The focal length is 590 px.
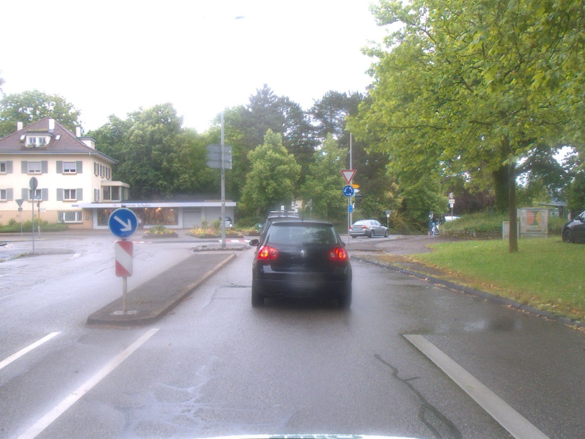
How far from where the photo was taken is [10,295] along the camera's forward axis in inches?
484

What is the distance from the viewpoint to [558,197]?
39706 mm

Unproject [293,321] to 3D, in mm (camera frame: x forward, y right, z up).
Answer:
(8750, 15, -1436)

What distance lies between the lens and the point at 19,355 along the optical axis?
642cm

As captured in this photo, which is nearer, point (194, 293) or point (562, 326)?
point (562, 326)

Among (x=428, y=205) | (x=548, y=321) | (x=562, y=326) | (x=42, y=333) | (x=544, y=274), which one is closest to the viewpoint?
(x=42, y=333)

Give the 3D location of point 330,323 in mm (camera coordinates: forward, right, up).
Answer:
(9052, 585, -1518)

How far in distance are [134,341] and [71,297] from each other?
16.4 feet

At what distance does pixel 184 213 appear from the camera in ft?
242

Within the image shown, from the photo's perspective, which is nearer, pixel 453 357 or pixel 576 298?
pixel 453 357

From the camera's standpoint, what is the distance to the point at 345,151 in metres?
69.3

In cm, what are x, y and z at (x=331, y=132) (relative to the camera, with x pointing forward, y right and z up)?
(7546, 495, 1061)

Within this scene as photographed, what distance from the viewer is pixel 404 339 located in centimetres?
769

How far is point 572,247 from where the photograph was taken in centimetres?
1921

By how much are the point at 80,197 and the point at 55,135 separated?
9.18 metres

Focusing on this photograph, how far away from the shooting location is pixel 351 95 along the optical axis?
7842cm

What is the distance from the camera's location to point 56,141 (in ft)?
241

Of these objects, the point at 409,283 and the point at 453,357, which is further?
the point at 409,283

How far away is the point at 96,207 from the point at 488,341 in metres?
68.1

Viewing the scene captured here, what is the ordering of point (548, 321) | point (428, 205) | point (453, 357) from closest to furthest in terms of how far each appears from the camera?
point (453, 357) < point (548, 321) < point (428, 205)

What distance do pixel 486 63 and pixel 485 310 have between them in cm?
406

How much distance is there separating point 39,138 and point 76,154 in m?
5.70

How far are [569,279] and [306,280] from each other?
610cm
